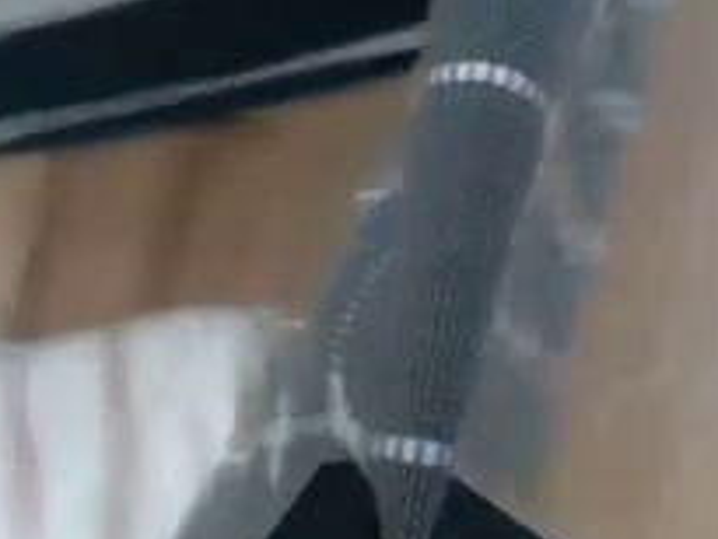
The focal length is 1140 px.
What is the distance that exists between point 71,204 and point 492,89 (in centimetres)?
29.9

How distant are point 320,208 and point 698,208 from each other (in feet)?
0.35

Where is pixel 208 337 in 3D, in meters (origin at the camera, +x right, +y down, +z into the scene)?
(-0.042, 0.019, 0.307)

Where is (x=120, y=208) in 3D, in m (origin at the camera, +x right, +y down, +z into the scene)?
(-0.080, -0.020, 0.372)

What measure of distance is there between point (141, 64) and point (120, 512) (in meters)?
0.13

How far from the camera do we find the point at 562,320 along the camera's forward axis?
314mm

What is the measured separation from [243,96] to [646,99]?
11.7cm

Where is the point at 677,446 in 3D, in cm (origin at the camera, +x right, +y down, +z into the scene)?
(8.0, 4.5, 29.6)

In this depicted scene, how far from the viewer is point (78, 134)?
0.37 meters

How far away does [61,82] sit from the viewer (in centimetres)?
31.5

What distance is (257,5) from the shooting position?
0.28 metres

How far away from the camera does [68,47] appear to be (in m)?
0.29

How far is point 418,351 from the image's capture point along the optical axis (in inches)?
3.87

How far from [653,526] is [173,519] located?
13.2 centimetres

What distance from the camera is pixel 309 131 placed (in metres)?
0.35

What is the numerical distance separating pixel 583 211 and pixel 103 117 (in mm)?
151

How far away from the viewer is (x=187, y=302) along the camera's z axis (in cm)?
35.4

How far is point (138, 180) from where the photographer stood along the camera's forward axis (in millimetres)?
372
